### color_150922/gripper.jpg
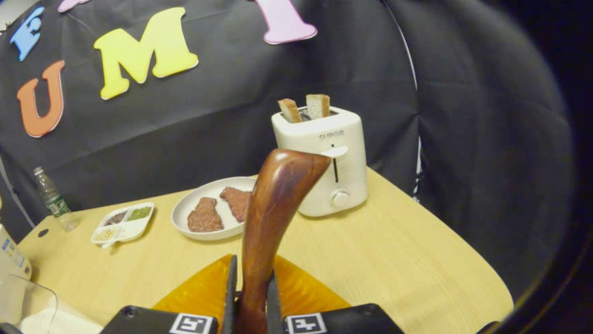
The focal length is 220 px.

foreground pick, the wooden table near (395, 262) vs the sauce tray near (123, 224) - The wooden table.
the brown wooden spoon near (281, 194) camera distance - 86 mm.
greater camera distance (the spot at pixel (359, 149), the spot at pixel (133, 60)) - The spot at pixel (133, 60).
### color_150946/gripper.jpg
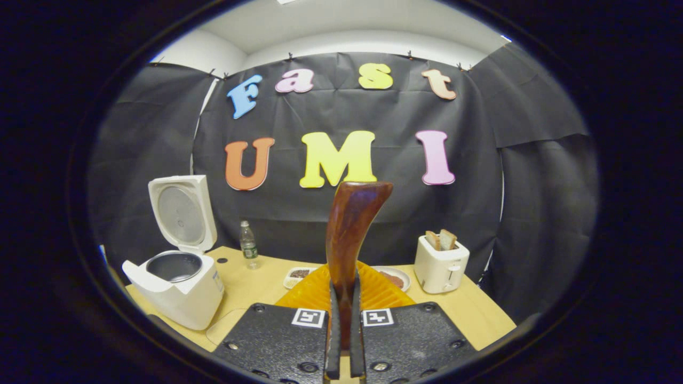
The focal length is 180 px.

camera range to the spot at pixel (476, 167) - 656 mm.
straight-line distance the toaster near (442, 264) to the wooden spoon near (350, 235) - 428 mm.
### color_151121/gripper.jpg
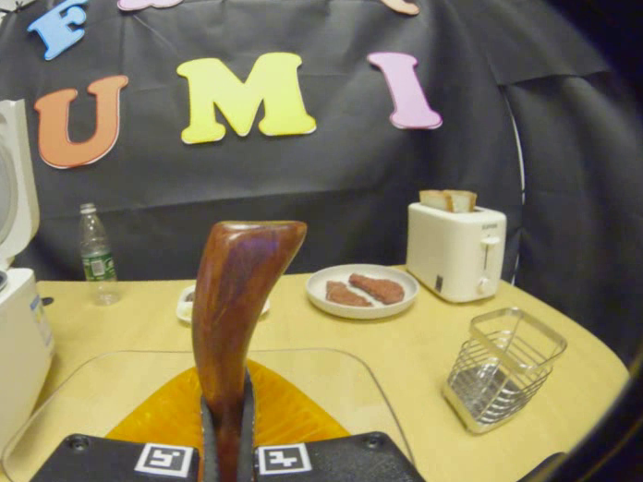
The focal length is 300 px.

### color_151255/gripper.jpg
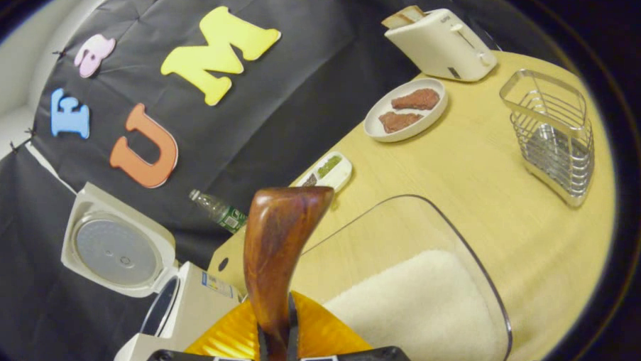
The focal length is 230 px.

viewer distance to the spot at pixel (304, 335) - 78 mm.
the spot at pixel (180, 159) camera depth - 677 mm.
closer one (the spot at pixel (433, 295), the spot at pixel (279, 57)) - The spot at pixel (433, 295).
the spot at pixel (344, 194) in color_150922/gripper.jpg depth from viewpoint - 309 mm.
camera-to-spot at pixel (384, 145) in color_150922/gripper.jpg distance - 742 mm.
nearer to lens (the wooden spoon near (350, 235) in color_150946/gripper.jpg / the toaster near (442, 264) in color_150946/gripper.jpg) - The wooden spoon.
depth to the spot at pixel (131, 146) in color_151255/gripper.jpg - 622 mm.
